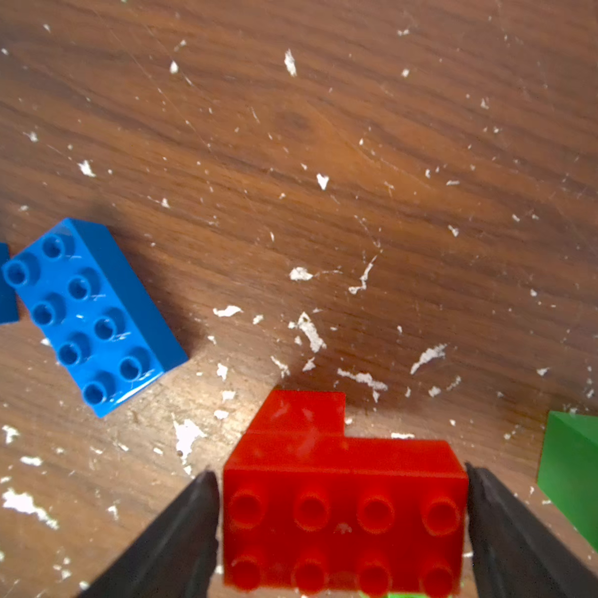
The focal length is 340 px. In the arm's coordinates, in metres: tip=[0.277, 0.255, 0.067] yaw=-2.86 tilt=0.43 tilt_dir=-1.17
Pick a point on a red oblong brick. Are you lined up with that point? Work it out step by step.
Red oblong brick: at (346, 518)
Going straight down, the gripper lands at: (333, 492)
Offset right in the image: about 0.004 m
Offset up in the image: about 0.001 m
Image right, in the arm's axes = (cos(yaw), sin(yaw)) = (cos(-2.86), sin(-2.86)) = (-0.961, -0.278)
Image up, in the arm's axes = (-sin(yaw), cos(yaw)) = (0.278, -0.961)
Move = offset right * image right + offset up * image up = 0.004 * (-0.961, -0.278) + 0.001 * (0.278, -0.961) = (-0.004, -0.002) m
Goal = tip + move = (0.277, 0.255) + (-0.004, -0.002) = (0.273, 0.253) m
Distance to move = sqrt((-0.004)^2 + (-0.002)^2) = 0.004 m
Lined up (within 0.02 m)? 0.004 < 0.02, so yes
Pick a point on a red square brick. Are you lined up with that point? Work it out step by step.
Red square brick: at (296, 413)
Going straight down, the gripper lands at: (333, 492)
Offset right in the image: about -0.014 m
Offset up in the image: about 0.012 m
Image right, in the arm's axes = (cos(yaw), sin(yaw)) = (cos(-2.86), sin(-2.86)) = (-0.961, -0.278)
Image up, in the arm's axes = (-sin(yaw), cos(yaw)) = (0.278, -0.961)
Move = offset right * image right + offset up * image up = -0.014 * (-0.961, -0.278) + 0.012 * (0.278, -0.961) = (0.017, -0.008) m
Goal = tip + move = (0.277, 0.255) + (0.017, -0.008) = (0.294, 0.247) m
Distance to move = sqrt(0.017^2 + (-0.008)^2) = 0.019 m
Lined up (within 0.02 m)? 0.019 < 0.02, so yes
